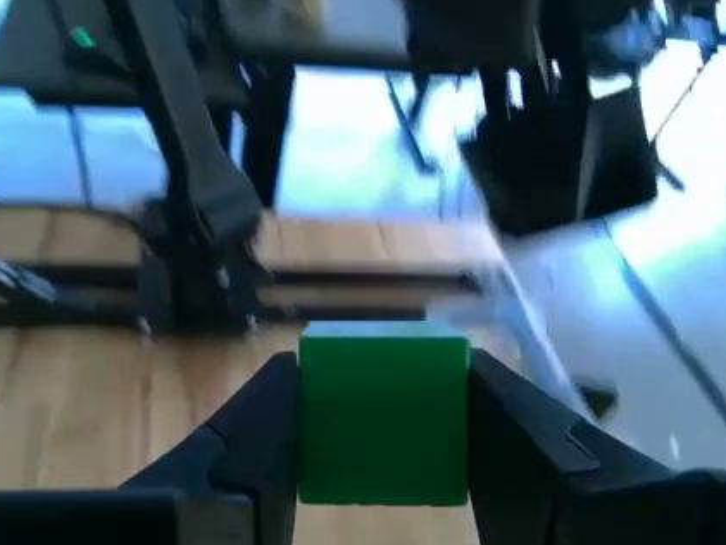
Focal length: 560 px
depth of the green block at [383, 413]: 9 cm.
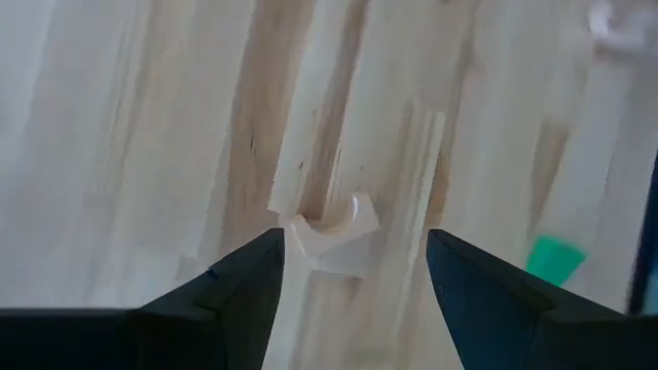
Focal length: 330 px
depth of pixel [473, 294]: 8 cm.
